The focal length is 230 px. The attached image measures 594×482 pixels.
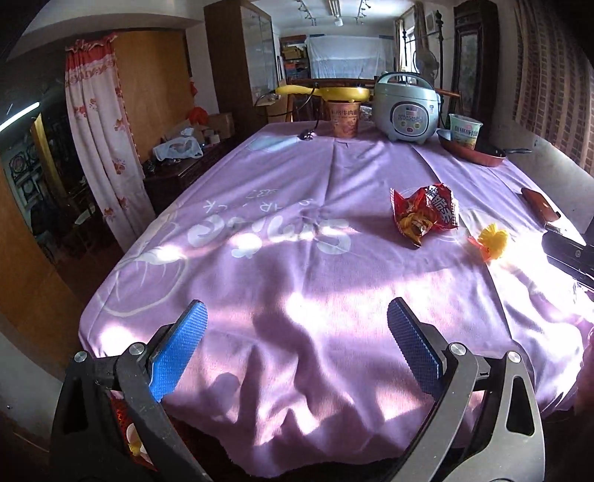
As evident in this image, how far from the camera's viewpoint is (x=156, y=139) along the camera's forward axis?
1.641m

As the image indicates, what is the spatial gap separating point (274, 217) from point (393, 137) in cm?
48.7

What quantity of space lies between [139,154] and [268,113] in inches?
53.21

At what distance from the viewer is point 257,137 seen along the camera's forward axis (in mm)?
695

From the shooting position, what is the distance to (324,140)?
2.022ft

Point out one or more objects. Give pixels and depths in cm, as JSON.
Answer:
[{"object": "lilac tablecloth", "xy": [282, 267], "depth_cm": 25.4}, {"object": "rice cooker", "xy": [405, 111], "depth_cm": 50.7}]

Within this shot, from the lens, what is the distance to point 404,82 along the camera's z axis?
0.532 m

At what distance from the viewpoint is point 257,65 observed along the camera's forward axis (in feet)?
6.827

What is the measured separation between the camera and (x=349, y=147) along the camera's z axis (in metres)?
0.561

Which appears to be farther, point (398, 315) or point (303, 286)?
point (303, 286)

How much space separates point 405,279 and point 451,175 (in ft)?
1.138

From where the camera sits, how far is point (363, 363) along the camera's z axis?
5.75 inches

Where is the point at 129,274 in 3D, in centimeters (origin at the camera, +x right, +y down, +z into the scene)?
(-23.1, 5.2, 24.8)

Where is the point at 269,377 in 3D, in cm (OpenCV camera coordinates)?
(-2.1, 10.4, 14.4)

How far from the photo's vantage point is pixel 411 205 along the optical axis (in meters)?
0.274

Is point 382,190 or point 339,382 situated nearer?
point 339,382

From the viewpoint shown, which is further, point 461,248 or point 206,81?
point 206,81

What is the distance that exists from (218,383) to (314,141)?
2.045 ft
